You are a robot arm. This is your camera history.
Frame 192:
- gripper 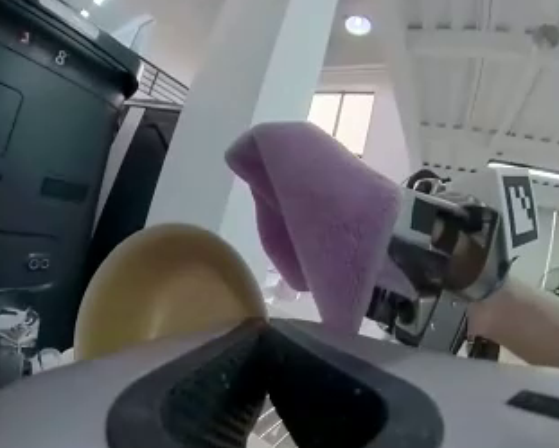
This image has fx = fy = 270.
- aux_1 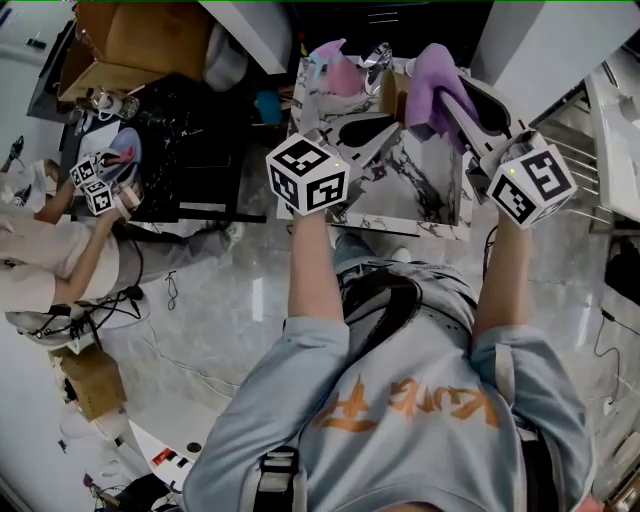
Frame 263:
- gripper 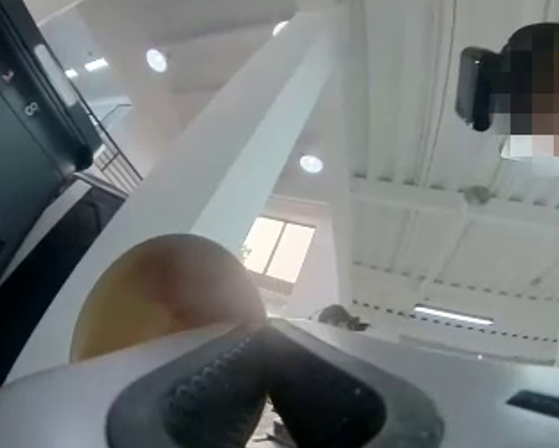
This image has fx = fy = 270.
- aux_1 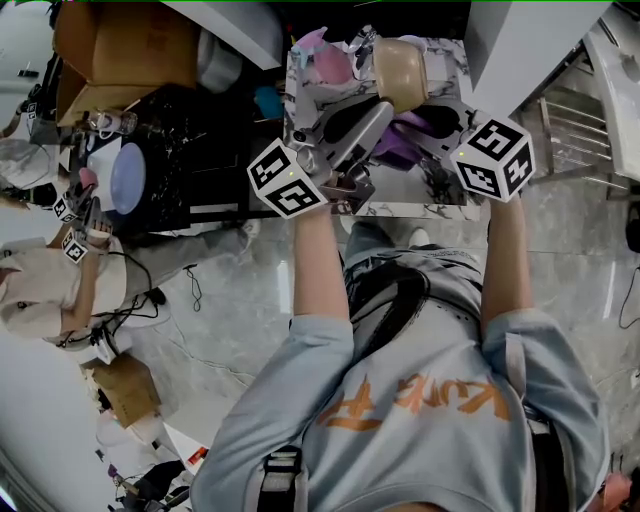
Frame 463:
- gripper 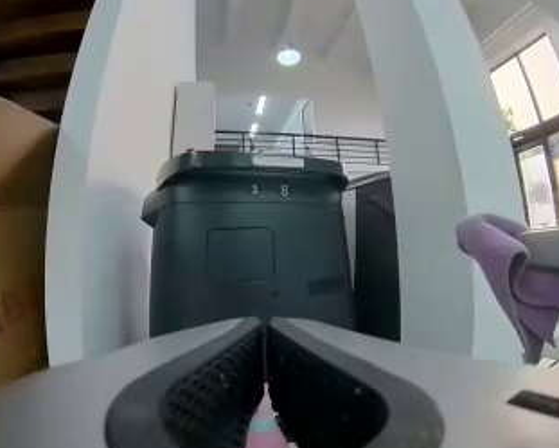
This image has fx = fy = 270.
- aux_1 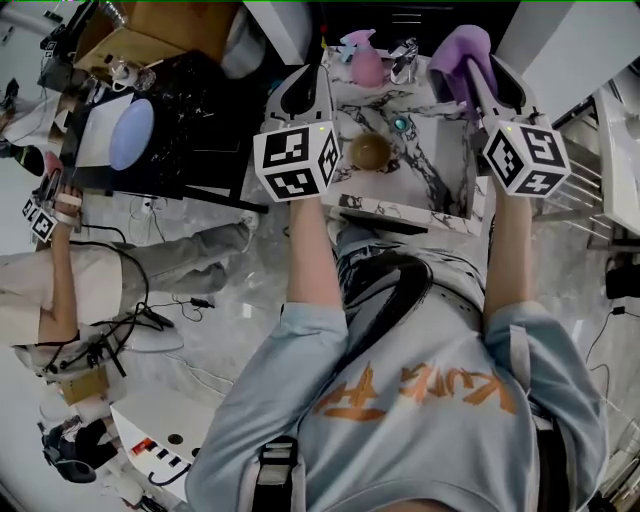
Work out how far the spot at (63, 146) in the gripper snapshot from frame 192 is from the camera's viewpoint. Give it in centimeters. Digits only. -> 43
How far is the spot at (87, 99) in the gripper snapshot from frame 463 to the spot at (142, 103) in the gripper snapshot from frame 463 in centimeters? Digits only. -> 40
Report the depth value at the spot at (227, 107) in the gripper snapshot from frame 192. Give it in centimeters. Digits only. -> 52
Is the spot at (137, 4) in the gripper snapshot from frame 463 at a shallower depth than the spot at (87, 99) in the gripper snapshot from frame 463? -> no
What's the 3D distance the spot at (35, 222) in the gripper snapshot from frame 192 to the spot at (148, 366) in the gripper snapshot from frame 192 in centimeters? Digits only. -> 55
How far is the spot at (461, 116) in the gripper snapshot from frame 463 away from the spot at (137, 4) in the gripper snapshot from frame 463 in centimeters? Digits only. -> 101
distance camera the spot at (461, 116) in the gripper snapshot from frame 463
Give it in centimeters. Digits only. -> 49
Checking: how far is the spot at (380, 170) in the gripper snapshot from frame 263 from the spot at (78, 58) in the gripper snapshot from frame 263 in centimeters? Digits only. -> 556
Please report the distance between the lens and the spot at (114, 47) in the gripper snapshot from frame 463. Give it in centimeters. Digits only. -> 56
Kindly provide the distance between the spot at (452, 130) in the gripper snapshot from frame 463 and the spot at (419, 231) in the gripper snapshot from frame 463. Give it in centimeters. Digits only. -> 24
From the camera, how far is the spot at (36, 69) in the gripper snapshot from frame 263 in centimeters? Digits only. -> 32
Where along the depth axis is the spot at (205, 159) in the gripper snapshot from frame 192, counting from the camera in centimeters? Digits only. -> 53
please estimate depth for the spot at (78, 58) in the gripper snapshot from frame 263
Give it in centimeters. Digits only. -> 379
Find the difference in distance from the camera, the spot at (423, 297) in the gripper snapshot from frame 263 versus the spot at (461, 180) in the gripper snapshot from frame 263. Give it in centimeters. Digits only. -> 184
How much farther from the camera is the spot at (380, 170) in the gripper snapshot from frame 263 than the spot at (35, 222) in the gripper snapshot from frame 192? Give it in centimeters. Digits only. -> 198
